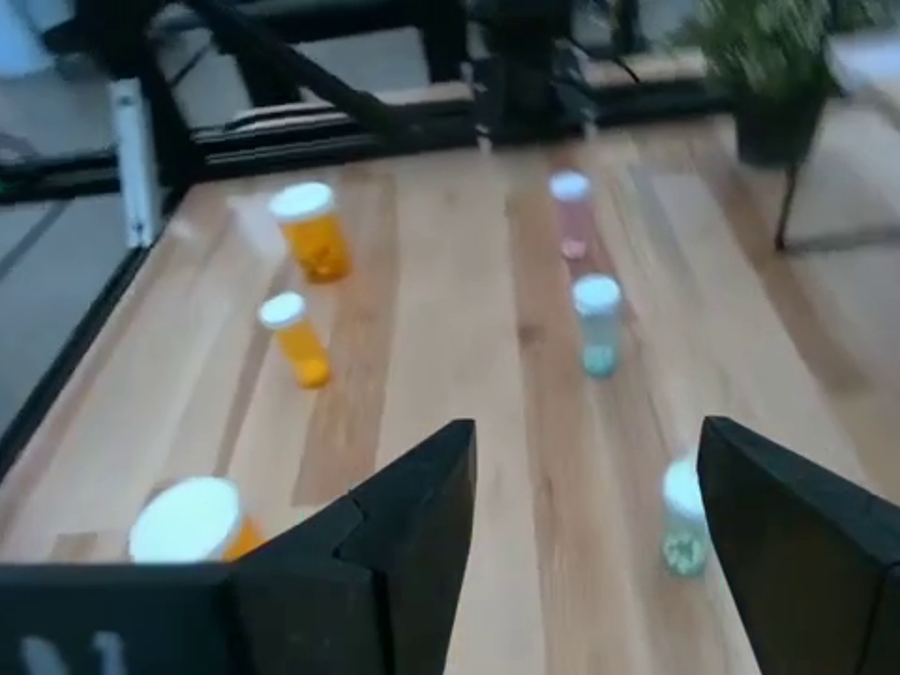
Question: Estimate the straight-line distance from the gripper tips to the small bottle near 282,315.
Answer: about 29.8 cm

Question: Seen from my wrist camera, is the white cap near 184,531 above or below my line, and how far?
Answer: down: 10.5 cm

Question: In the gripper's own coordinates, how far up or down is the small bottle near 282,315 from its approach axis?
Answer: down: 5.7 cm

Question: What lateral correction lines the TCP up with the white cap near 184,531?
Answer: left: 15.3 cm

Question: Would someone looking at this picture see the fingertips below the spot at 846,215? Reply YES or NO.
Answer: YES

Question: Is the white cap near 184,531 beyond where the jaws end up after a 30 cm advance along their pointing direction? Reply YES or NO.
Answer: NO

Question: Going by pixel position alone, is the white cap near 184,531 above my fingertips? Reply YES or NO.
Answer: NO

